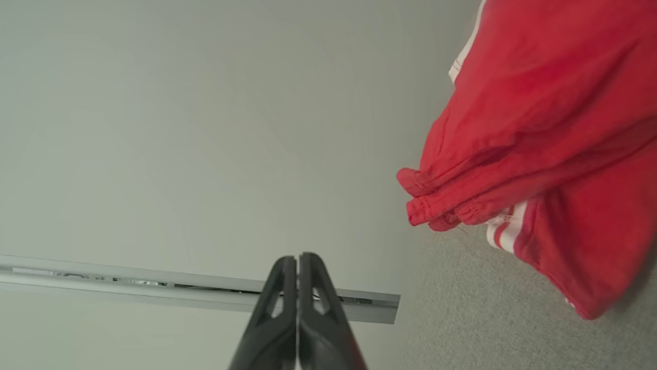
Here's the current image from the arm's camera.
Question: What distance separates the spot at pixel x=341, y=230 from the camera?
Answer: 29 inches

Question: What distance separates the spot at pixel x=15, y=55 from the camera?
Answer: 23 inches

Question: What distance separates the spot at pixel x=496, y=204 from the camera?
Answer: 9 inches

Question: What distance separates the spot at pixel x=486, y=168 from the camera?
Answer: 9 inches

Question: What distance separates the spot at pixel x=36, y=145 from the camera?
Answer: 25 inches

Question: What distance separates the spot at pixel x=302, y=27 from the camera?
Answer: 25 inches

